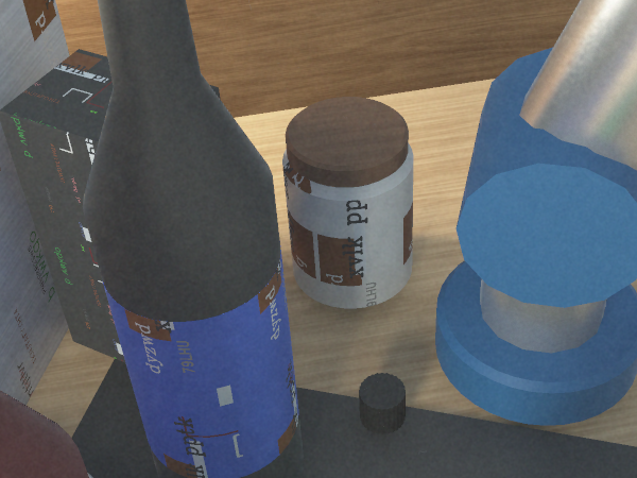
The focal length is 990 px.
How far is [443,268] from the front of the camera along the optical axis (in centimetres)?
62.5

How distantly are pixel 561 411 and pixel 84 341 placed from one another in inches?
10.81

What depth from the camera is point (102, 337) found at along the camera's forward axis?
1.877 feet

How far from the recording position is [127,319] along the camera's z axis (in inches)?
15.96

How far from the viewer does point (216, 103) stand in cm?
36.9

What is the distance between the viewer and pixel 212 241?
0.372m

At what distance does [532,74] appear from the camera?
48.1cm

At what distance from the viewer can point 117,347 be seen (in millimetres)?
571

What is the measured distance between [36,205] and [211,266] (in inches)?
6.97

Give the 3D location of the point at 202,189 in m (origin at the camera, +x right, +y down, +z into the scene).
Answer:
(-0.043, -0.018, 0.365)

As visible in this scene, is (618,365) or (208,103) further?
(618,365)

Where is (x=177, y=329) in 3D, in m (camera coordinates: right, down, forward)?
(-0.056, 0.036, 0.398)

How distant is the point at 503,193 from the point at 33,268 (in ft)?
0.876

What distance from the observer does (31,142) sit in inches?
19.06

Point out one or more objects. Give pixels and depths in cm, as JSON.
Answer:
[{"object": "jar", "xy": [349, 201], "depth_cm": 53.9}, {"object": "cap", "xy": [382, 403], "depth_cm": 52.0}]

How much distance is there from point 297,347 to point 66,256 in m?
0.143
